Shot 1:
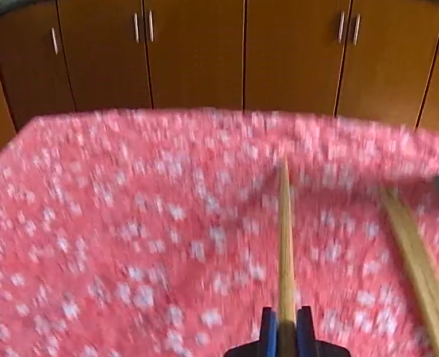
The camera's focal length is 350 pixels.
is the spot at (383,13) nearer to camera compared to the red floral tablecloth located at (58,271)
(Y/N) N
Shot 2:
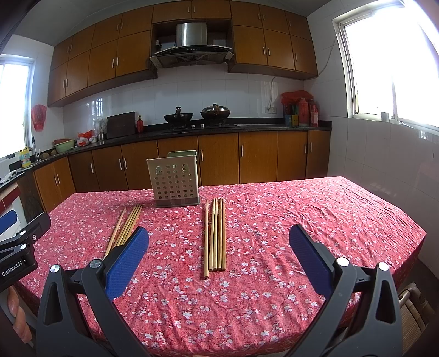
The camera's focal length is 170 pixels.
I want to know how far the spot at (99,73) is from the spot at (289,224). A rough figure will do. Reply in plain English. 2.18 meters or so.
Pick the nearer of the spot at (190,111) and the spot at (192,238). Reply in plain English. The spot at (192,238).
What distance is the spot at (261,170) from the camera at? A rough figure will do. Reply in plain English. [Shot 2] It's roughly 1.69 meters from the lens.
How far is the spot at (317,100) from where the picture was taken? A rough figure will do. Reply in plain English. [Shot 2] It's about 1.76 meters away.
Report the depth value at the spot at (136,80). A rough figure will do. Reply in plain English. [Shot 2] It's about 1.64 meters away.
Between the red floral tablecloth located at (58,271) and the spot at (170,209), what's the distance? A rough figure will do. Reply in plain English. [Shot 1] It's about 0.09 meters.
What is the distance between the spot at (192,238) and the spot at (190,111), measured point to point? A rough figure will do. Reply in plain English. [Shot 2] Looks like 1.87 meters.
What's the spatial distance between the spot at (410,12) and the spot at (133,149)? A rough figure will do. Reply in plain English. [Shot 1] About 1.23 meters.
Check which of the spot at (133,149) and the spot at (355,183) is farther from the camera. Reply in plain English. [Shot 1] The spot at (133,149) is further.
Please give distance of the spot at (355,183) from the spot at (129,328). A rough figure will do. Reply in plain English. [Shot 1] Just about 0.21 meters.
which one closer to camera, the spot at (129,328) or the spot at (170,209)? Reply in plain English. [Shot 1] The spot at (129,328), by the look of it.
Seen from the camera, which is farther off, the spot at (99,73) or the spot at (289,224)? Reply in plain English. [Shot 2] The spot at (99,73) is more distant.
